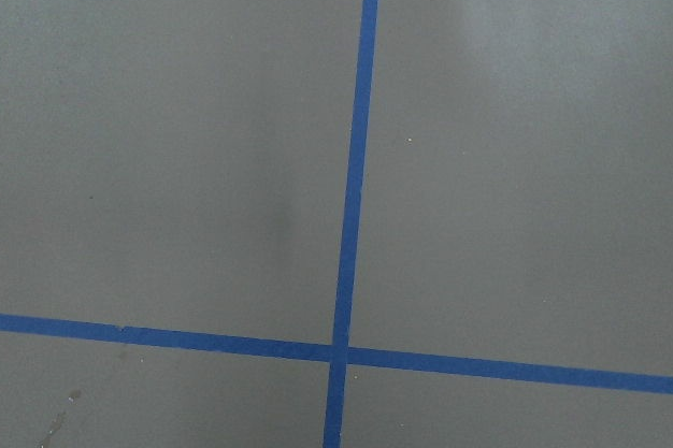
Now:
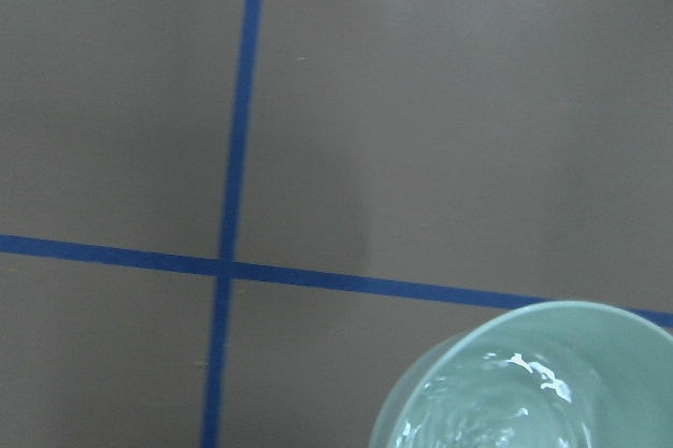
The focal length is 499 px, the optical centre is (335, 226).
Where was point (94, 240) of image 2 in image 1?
[215, 326]
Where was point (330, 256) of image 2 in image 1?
[447, 341]
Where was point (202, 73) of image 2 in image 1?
[315, 161]
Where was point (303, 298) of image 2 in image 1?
[421, 385]
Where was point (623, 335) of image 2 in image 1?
out of view
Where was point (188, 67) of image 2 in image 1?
[301, 156]
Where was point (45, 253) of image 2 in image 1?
[171, 338]
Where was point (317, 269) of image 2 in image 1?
[434, 354]
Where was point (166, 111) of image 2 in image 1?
[281, 199]
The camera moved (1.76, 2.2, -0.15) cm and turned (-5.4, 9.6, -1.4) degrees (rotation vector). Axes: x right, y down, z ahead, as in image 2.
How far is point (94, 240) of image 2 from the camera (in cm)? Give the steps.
Same point in image 1: (215, 326)
Lens distortion: small
With the camera's turn undone = (215, 326) rotated by (5.4, -9.6, 1.4) degrees = (122, 278)
Disparity in y = 278 − 240 = 38 px
Pixels from centre = 278 − 226 = 52 px
Depth = (focal length × move down − pixels from centre × move ahead) / disparity = (499 × 2.2 − 52 × (-0.15)) / 38 = (1097.8 − (-7.8)) / 38 = 1105.6 / 38 = 29.1 cm
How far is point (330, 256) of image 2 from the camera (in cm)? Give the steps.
Same point in image 1: (447, 341)
Lens distortion: small
With the camera's turn undone = (447, 341) rotated by (5.4, -9.6, 1.4) degrees = (358, 292)
Disparity in y = 292 − 256 = 36 px
Pixels from centre = 292 − 226 = 66 px
Depth = (focal length × move down − pixels from centre × move ahead) / disparity = (499 × 2.2 − 66 × (-0.15)) / 36 = (1097.8 − (-9.9)) / 36 = 1107.7 / 36 = 30.8 cm
